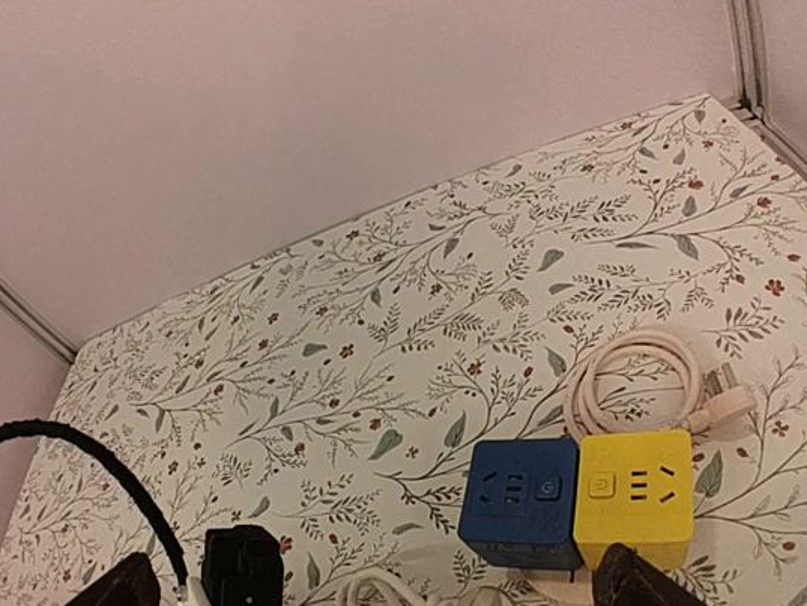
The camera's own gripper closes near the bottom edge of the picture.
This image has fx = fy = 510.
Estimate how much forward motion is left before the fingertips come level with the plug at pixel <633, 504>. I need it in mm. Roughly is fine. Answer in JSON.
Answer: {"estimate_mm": 92}
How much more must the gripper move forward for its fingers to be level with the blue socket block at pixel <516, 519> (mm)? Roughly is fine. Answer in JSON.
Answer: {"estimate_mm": 111}
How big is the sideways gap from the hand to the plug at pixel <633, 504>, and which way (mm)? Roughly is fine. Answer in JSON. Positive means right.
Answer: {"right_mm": 124}
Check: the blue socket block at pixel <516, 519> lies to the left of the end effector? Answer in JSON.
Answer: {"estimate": false}
